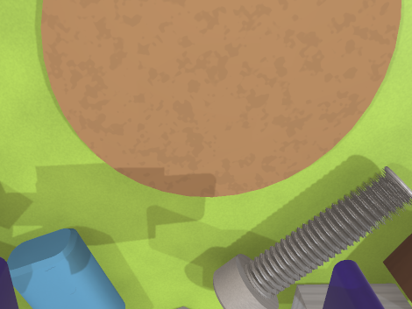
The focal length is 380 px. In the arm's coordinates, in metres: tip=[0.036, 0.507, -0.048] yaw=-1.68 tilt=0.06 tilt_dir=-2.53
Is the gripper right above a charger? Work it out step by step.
Charger: at (62, 276)
Where the gripper would land: (164, 191)
Error right in the image ≈ -0.037 m
Error up in the image ≈ -0.027 m
Image right, in the arm's axes = (cos(yaw), sin(yaw)) = (cos(-1.68), sin(-1.68)) = (-0.109, -0.994)
Image up, in the arm's axes = (-sin(yaw), cos(yaw)) = (0.994, -0.109)
Move = error right × image right + error up × image up = -0.037 × (-0.109, -0.994) + (-0.027) × (0.994, -0.109) = (-0.023, 0.040) m
New position = tip + move = (0.036, 0.507) + (-0.023, 0.040) = (0.013, 0.547) m
Length of the move = √((-0.023)² + 0.040²) = 0.046 m
Lined up (within 0.02 m)? 0.046 ≥ 0.02, so no
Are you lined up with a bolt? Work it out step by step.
Bolt: at (308, 248)
Where the gripper would land: (164, 191)
Error right in the image ≈ 0.051 m
Error up in the image ≈ -0.018 m
Image right, in the arm's axes = (cos(yaw), sin(yaw)) = (cos(-1.68), sin(-1.68)) = (-0.109, -0.994)
Image up, in the arm's axes = (-sin(yaw), cos(yaw)) = (0.994, -0.109)
Move = error right × image right + error up × image up = 0.051 × (-0.109, -0.994) + (-0.018) × (0.994, -0.109) = (-0.023, -0.049) m
New position = tip + move = (0.036, 0.507) + (-0.023, -0.049) = (0.013, 0.458) m
Length of the move = √((-0.023)² + (-0.049)²) = 0.054 m
Lined up (within 0.02 m)? 0.054 ≥ 0.02, so no
